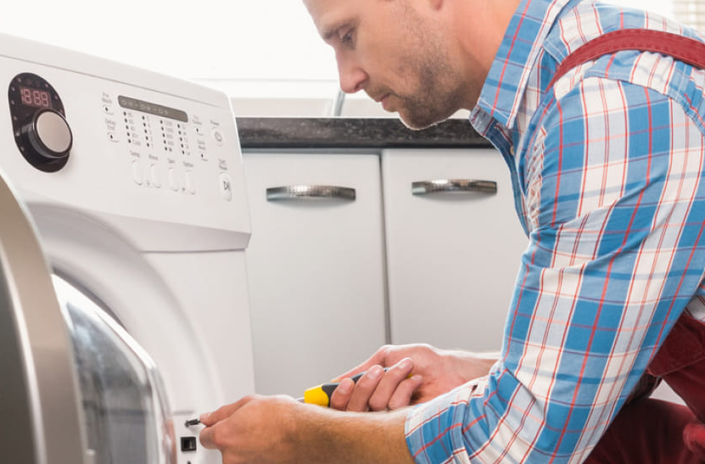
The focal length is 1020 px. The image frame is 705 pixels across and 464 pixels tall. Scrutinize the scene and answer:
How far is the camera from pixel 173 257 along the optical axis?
3.21 feet

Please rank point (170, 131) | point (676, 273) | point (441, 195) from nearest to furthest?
point (676, 273) → point (170, 131) → point (441, 195)

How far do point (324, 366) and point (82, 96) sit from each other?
0.68 meters

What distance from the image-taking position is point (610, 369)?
83 centimetres

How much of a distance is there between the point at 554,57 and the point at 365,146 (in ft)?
1.92

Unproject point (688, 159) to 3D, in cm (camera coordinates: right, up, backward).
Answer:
(27, 6, -82)

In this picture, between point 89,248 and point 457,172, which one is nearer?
point 89,248

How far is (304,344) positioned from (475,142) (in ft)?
1.32

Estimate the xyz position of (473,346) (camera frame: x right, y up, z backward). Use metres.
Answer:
(0.18, -0.17, -1.54)

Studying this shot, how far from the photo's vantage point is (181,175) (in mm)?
983

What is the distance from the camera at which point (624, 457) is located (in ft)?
3.71

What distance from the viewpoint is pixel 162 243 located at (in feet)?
3.16

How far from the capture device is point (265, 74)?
6.99ft

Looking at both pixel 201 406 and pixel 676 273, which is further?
pixel 201 406

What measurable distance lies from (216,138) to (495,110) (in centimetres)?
28

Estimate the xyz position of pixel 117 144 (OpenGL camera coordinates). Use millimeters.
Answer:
(-213, 79, -926)

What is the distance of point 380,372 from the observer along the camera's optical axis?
1072 millimetres

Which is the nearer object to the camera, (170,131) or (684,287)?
(684,287)

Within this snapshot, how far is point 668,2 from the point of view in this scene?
2340mm

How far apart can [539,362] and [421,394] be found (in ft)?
1.10

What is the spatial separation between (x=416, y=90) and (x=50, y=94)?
396 mm

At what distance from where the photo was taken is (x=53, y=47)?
90cm

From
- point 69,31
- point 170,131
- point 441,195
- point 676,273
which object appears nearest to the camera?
point 676,273
